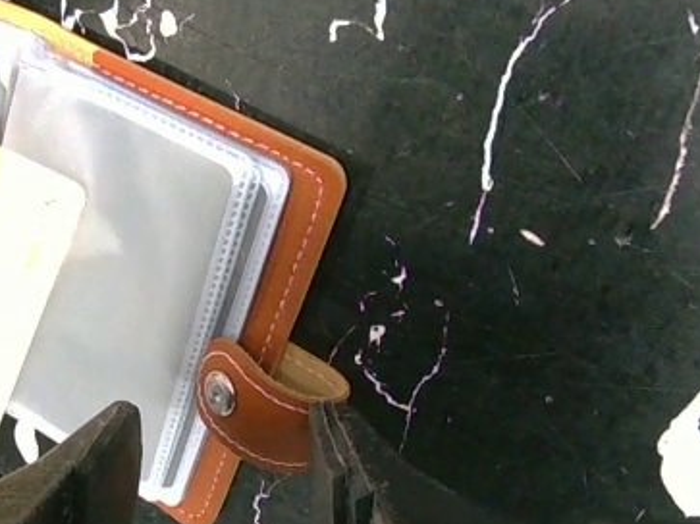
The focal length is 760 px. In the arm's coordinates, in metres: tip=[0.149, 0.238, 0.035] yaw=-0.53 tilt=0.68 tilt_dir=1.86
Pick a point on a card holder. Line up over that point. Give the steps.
Card holder: at (255, 384)
Where the gripper would land: (242, 397)
Gap right in the image ≈ 0.003 m
Gap up in the image ≈ 0.004 m
Image right, in the arm's axes = (cos(yaw), sin(yaw)) = (cos(-0.53), sin(-0.53)) = (0.863, -0.506)
Image up, in the arm's axes = (-sin(yaw), cos(yaw)) = (0.506, 0.863)
Move = gap right * image right + gap up * image up = 0.003 * (0.863, -0.506) + 0.004 * (0.506, 0.863) = (0.005, 0.002) m
Target = tip + move = (0.149, 0.238) + (0.005, 0.002) = (0.154, 0.240) m
Length of the move = sqrt(0.005^2 + 0.002^2) = 0.005 m
Lined up before the move (within 0.02 m)? 0.005 < 0.02, so yes
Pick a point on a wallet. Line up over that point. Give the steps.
Wallet: at (209, 216)
Where the gripper would land: (242, 397)
Gap right in the image ≈ -0.009 m
Gap up in the image ≈ 0.037 m
Image right, in the arm's axes = (cos(yaw), sin(yaw)) = (cos(-0.53), sin(-0.53)) = (0.863, -0.506)
Image up, in the arm's axes = (-sin(yaw), cos(yaw)) = (0.506, 0.863)
Move = gap right * image right + gap up * image up = -0.009 * (0.863, -0.506) + 0.037 * (0.506, 0.863) = (0.011, 0.036) m
Target = tip + move = (0.149, 0.238) + (0.011, 0.036) = (0.160, 0.274) m
Length of the move = sqrt(0.011^2 + 0.036^2) = 0.038 m
Lined up before the move (within 0.02 m)? 0.038 >= 0.02, so no
